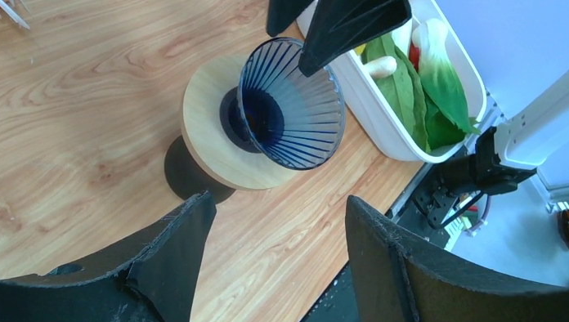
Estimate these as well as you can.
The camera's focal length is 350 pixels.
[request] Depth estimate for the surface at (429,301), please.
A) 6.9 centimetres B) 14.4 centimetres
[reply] A)
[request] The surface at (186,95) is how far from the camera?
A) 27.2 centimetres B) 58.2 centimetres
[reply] A)
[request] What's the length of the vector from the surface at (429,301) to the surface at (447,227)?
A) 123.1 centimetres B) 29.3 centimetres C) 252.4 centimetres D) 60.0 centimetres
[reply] D)
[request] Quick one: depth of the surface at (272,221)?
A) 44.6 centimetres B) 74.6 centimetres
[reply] A)
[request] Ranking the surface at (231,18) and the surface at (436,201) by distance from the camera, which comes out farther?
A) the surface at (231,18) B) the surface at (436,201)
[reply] B)
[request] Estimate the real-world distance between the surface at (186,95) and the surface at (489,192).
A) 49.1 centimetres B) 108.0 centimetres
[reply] A)
